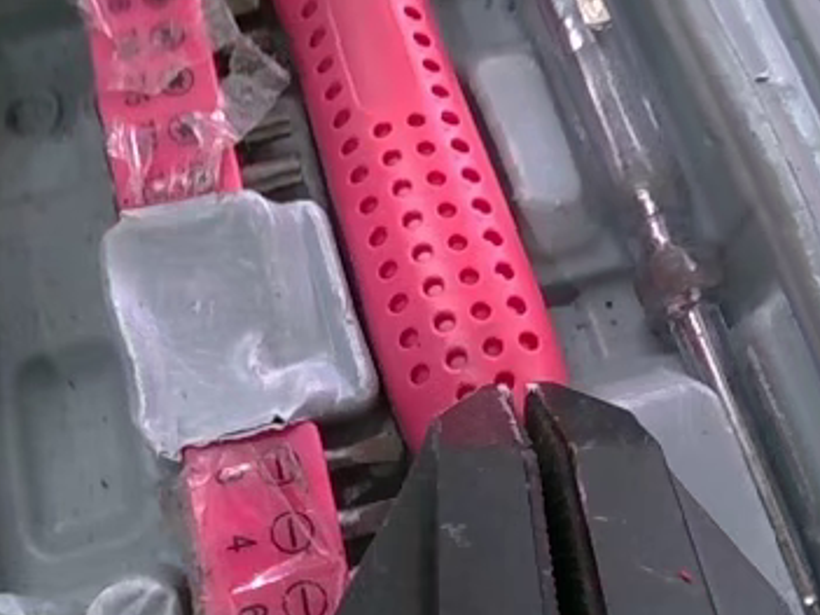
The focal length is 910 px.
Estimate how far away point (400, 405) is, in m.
0.108
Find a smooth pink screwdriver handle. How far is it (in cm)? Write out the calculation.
Location: (452, 300)
Opposite edges: (325, 170), (473, 119)
Size in the image = sqrt((473 - 325)**2 + (170 - 119)**2) = 157 px
Actual size ~ 2.0 cm
Depth = focal length * actual size / size in the image = 910 * 2.0 / 157 = 11.6 cm
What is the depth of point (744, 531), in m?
0.098
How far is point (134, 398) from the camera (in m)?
0.104
